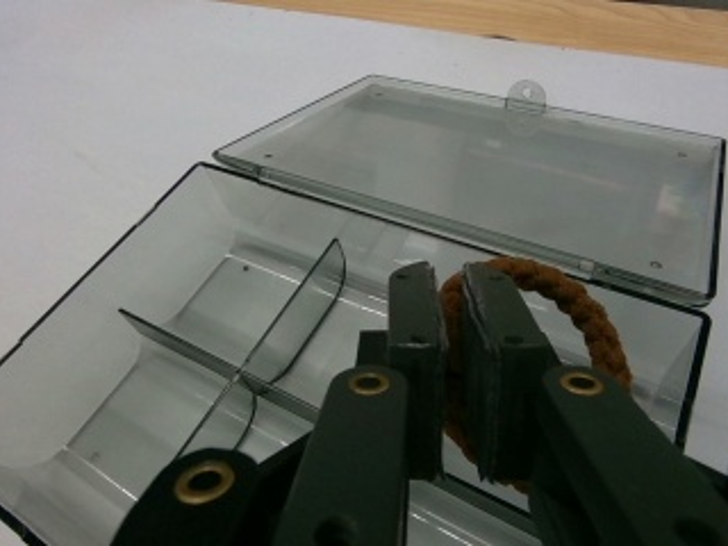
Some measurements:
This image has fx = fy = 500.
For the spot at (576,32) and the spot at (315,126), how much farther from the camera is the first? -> About 4.2 cm.
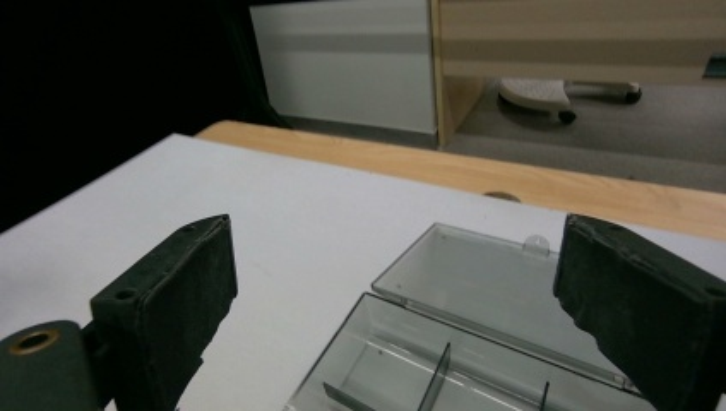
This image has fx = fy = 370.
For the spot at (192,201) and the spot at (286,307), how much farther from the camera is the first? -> About 15.9 cm.
